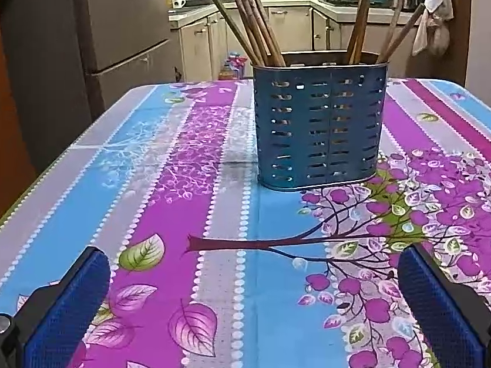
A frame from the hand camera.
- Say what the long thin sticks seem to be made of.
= wood or bamboo
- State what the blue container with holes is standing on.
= the table with the floral cover
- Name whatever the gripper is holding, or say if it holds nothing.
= nothing
- What's the distance from my viewpoint to the blue perforated utensil holder at (321, 127) (millimetres)?
= 382
- For my lab report, what is the width of the blue perforated utensil holder at (321, 127) (millimetres)?
= 144
